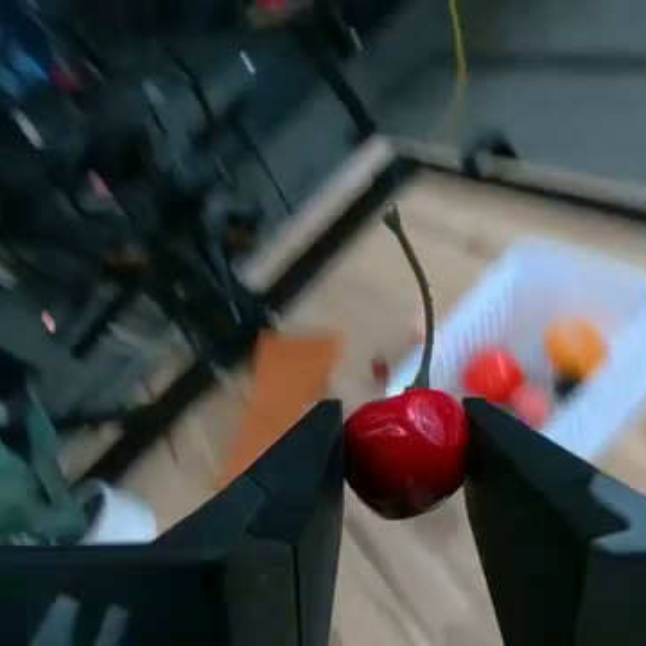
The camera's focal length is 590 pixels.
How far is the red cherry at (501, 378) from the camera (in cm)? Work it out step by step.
Physical size ~ 4.5 cm
Opposite edges: (471, 363), (519, 387)
Apparent size = sqrt((519 - 471)**2 + (387 - 363)**2) = 54 px
Depth = focal length * physical size / apparent size = 590 * 4.5 / 54 = 49.2 cm
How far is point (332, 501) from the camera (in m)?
0.08
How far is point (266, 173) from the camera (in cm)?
365.4
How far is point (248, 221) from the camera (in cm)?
63.5
